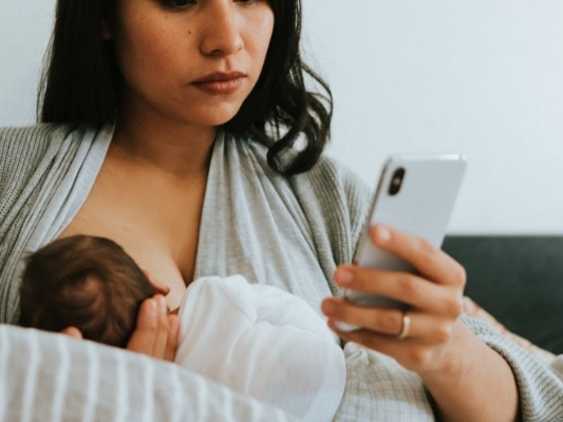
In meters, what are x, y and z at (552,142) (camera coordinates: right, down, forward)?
(0.55, -0.14, 1.64)

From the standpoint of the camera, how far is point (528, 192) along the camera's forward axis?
1.65 meters

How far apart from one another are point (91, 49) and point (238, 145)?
0.25 metres

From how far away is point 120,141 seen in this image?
1.15 meters

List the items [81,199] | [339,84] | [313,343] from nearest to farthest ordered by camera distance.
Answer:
[313,343] < [81,199] < [339,84]

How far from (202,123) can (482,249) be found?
77 centimetres

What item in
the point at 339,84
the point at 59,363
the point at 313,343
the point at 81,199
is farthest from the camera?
the point at 339,84

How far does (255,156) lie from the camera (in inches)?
46.0

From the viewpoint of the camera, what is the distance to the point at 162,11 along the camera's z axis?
987mm

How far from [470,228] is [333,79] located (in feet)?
1.39

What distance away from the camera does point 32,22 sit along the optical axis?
1246 mm

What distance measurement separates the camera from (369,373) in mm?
853

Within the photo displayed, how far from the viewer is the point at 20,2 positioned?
1.23m

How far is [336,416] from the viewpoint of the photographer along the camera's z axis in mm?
811

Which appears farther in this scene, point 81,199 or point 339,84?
point 339,84

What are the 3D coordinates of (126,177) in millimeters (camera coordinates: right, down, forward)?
(-212, -45, 1108)

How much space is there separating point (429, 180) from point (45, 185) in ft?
1.77

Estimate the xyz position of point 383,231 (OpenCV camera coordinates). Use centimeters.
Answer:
(8, 2, 63)

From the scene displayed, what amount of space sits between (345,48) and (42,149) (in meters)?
0.60

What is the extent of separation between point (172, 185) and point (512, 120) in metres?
0.78

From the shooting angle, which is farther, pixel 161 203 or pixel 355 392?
pixel 161 203

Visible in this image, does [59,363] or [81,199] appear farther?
[81,199]

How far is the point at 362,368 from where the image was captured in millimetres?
863
